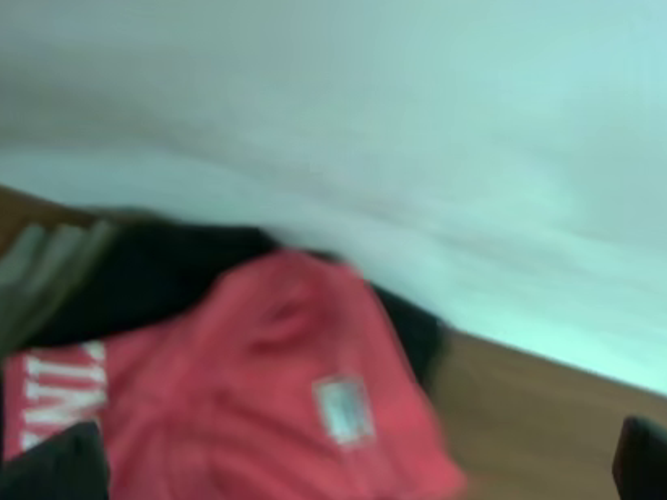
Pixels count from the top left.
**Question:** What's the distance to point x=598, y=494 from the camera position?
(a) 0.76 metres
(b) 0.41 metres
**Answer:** b

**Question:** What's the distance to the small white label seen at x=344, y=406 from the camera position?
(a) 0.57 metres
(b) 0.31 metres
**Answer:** b

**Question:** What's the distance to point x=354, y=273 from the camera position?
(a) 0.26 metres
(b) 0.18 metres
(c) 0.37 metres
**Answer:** c

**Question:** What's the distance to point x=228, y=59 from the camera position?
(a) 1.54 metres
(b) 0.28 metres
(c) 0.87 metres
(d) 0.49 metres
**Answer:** b

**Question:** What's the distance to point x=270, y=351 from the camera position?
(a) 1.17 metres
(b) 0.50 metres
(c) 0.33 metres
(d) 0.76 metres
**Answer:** c

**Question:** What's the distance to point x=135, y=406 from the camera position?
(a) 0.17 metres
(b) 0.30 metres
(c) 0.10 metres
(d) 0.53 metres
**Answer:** b

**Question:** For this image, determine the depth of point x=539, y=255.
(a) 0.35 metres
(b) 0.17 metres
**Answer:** a

